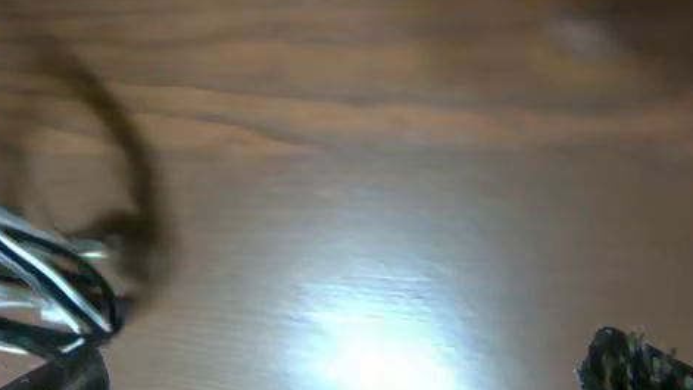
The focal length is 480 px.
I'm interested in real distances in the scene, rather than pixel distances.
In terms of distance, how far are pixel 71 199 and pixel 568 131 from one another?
25.3cm

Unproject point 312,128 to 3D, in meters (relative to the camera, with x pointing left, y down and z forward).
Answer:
(0.015, -0.030, 0.217)

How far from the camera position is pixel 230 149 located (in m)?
0.230

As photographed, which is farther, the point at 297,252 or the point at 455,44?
the point at 297,252

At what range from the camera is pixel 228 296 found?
0.243m

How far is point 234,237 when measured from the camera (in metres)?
0.237

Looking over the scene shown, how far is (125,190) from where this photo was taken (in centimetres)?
25.1

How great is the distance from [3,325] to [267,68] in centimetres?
20.7

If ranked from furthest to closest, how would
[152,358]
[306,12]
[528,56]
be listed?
1. [152,358]
2. [306,12]
3. [528,56]

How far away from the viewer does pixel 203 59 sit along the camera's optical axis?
0.742 feet

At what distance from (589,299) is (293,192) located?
135 mm

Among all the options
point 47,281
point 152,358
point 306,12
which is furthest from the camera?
point 152,358

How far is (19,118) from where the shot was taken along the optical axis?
0.263 meters

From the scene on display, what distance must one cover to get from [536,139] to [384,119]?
62 millimetres

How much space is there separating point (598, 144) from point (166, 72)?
195 mm

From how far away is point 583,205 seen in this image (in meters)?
0.191

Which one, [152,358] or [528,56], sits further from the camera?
[152,358]

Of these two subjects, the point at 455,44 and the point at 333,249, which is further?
the point at 333,249

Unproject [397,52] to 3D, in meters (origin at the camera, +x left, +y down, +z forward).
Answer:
(-0.021, -0.059, 0.201)

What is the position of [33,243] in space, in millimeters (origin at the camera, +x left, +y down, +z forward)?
(178, 28, 264)

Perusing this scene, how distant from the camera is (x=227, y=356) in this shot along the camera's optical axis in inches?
9.83

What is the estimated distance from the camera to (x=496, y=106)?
19.4 cm
